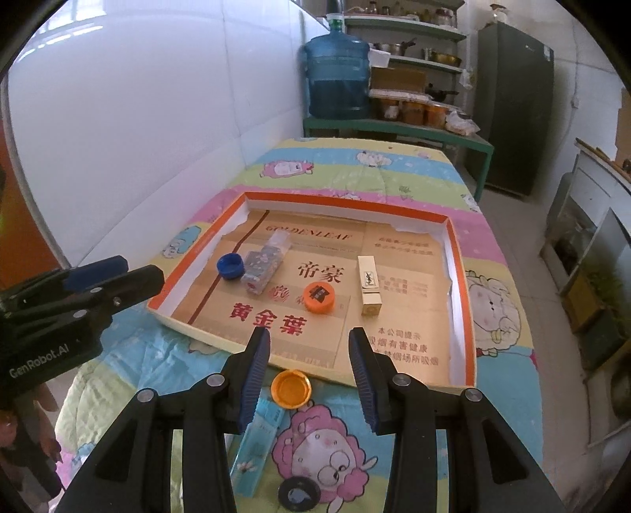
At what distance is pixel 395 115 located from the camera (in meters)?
0.820

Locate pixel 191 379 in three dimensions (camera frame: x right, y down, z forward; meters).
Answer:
(-0.106, 0.098, 0.183)

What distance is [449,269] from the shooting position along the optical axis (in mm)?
248

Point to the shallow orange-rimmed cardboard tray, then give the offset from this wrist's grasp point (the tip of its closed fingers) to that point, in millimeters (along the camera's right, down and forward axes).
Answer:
[457,253], offset (162, -55, 106)

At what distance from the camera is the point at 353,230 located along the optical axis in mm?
317

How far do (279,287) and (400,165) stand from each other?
16.60 inches

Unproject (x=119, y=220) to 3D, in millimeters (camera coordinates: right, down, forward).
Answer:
(-256, -66, 246)

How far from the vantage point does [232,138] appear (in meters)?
0.459

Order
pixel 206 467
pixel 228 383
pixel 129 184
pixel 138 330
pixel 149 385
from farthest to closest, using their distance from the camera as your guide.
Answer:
pixel 129 184 → pixel 138 330 → pixel 149 385 → pixel 228 383 → pixel 206 467

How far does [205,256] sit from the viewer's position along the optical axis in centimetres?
28.4

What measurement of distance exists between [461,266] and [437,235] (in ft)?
0.289

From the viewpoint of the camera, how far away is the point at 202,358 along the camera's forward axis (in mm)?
198

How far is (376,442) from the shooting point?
0.142m

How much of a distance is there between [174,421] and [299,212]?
0.319 m

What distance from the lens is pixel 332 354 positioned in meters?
0.199

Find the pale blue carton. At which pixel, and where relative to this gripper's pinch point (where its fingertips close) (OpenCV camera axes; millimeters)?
(256,450), offset (-40, 92, 6)

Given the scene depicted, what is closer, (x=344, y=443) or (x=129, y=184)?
(x=344, y=443)

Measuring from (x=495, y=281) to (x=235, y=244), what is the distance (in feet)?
1.104

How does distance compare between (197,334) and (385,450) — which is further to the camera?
(197,334)

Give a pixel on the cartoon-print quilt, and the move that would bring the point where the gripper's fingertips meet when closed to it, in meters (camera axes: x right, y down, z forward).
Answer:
[493,312], offset (0.201, 0.010, 0.082)

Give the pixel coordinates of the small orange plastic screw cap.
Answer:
(292,388)
